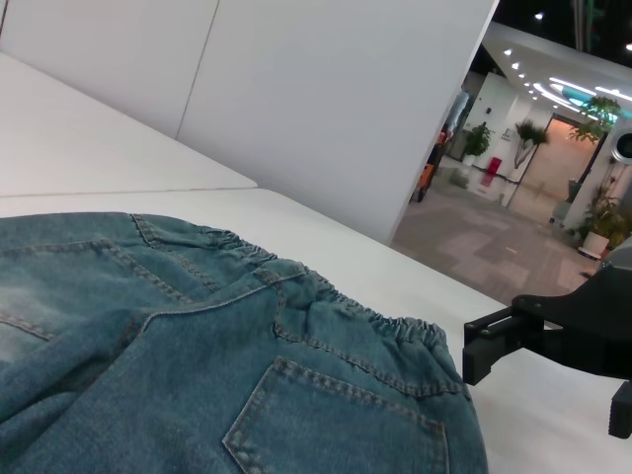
**does point (488, 337) sit further than 8.9 inches away from the lens
Return a boolean.**
True

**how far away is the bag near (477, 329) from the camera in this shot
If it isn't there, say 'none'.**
none

**is point (325, 431) further away than 30 inches from cam
Return a boolean.**
False

**Can the camera see the white wall panel right now? Return a boolean.**
True

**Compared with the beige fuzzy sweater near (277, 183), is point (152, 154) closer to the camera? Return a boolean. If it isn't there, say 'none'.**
none

**Where in the image can you see the waist? If it isn't there, say 'none'.**
(336, 301)

